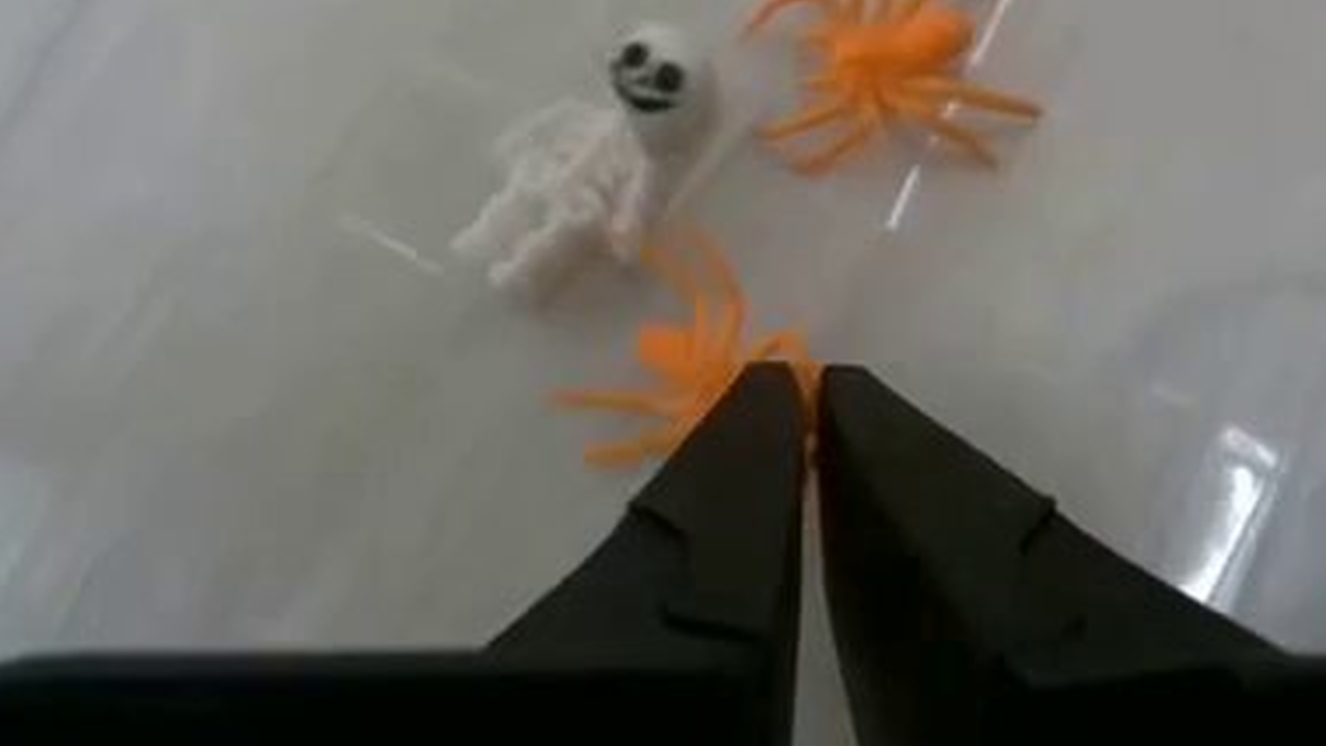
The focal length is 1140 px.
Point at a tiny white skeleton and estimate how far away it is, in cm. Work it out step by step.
Location: (593, 155)
Edges: (518, 290), (661, 25)
Size in pixels = √((661 - 518)² + (290 - 25)²) = 301 px
Real size ≈ 3.2 cm
Distance = focal length · real size / size in pixels = 1140 · 3.2 / 301 = 12.1 cm
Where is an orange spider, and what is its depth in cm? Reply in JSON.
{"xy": [886, 54], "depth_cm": 12.6}
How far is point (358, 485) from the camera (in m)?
0.126
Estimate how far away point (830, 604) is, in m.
0.098
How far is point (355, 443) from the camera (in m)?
0.128
